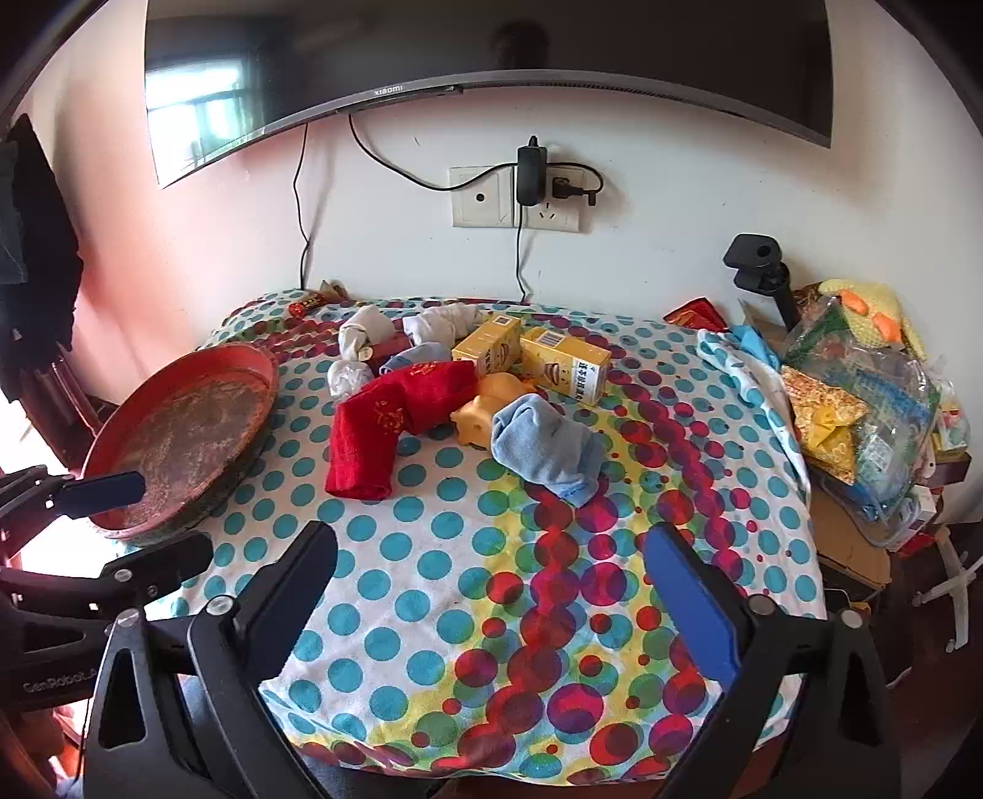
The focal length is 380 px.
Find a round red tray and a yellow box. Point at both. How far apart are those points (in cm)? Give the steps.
Round red tray: at (192, 428), depth ≈ 36.3 cm
Yellow box: at (564, 364), depth ≈ 35.1 cm
Offset across the image ≈ 44.4 cm
Depth offset = 36.3 − 35.1 = 1.2 cm
Total distance = √(offset across the image² + depth offset²) = √(44.4² + 1.2²) = 44.4 cm
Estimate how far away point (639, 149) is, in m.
0.337
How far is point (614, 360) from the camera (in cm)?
41.0
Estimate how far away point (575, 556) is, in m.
0.245
